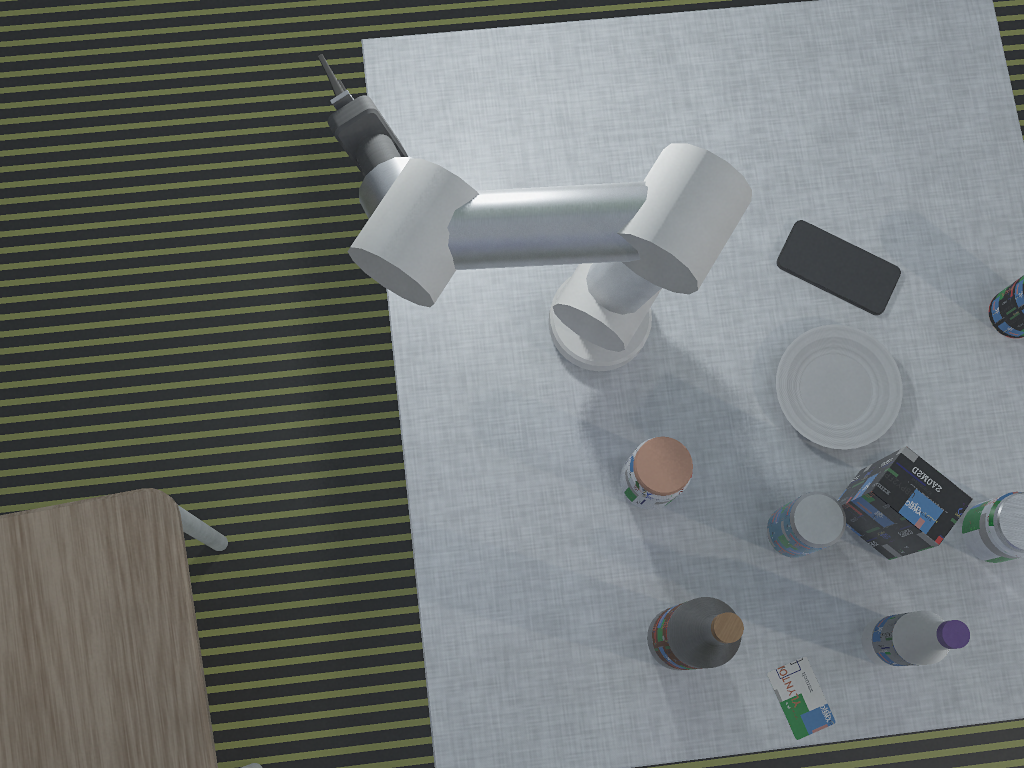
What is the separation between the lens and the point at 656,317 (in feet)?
5.549

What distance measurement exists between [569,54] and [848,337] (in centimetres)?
53.0

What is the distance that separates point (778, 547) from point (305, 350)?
1.013 m

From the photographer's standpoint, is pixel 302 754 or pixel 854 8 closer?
pixel 854 8

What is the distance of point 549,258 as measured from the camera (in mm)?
1250

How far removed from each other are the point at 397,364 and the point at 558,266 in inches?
9.65

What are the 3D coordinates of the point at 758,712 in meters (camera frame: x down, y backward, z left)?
(0.397, -1.585, -0.298)

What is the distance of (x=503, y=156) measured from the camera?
1732mm

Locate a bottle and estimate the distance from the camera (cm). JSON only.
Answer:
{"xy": [695, 634], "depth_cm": 137.8}

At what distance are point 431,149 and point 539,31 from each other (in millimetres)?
226

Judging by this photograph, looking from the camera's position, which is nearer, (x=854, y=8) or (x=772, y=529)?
(x=772, y=529)

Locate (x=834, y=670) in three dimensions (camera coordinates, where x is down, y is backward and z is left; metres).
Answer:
(0.350, -1.600, -0.394)

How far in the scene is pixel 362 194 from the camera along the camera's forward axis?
1291 millimetres

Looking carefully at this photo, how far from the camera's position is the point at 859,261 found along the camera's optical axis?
1713 mm

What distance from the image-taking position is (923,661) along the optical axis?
146.3 cm

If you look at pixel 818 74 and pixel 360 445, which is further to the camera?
pixel 360 445

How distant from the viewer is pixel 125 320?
2300 millimetres

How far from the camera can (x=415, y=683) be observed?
7.161 feet
